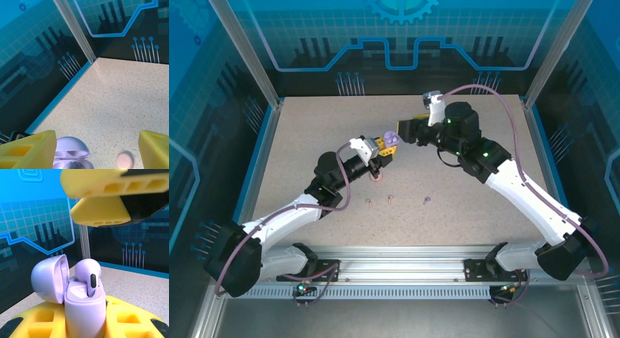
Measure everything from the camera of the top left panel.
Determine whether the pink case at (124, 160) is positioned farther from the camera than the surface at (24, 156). Yes
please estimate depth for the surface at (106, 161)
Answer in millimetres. 428mm
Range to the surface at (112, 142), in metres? 0.459m
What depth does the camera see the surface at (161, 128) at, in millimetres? 412mm
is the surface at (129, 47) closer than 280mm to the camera No
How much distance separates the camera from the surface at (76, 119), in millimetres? 607mm
